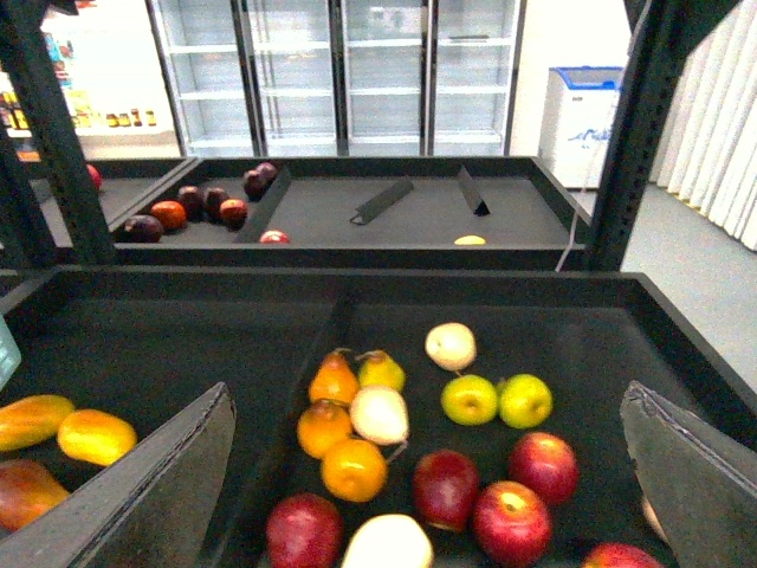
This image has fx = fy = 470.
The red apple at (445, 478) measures seven centimetres across.
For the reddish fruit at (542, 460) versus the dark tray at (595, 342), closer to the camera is the reddish fruit.
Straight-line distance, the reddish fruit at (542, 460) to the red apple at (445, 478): twelve centimetres.
